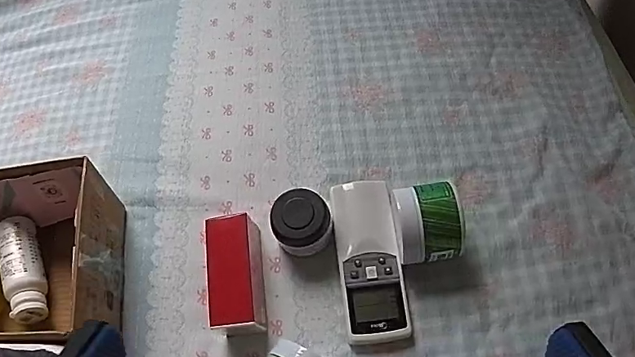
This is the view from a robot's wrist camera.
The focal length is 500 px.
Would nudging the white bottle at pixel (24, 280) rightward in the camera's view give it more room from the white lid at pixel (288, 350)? no
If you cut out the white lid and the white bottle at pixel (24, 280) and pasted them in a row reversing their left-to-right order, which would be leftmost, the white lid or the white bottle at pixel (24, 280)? the white lid
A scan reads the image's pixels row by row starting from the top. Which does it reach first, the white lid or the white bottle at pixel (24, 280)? the white bottle
